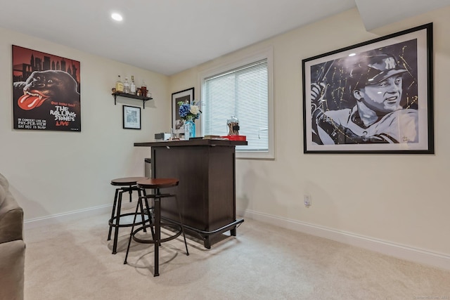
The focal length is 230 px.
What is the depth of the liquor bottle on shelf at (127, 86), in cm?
368.7
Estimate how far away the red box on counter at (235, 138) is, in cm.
256.7
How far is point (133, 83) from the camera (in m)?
3.76
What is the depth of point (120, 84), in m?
3.57
